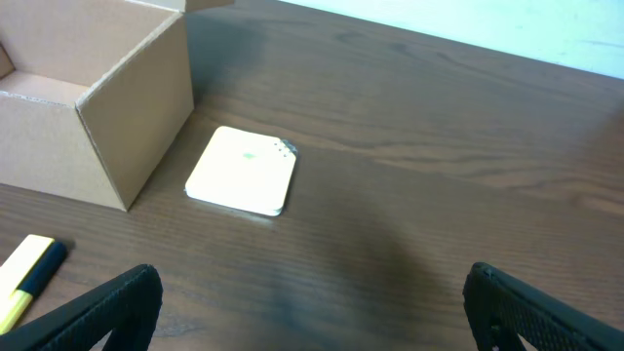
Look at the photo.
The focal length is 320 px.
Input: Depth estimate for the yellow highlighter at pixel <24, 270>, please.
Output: 18.7 centimeters
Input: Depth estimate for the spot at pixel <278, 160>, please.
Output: 28.1 centimeters
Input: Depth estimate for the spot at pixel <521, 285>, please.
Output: 7.7 centimeters
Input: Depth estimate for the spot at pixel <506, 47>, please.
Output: 54.3 centimeters
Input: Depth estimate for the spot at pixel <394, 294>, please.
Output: 22.9 centimeters
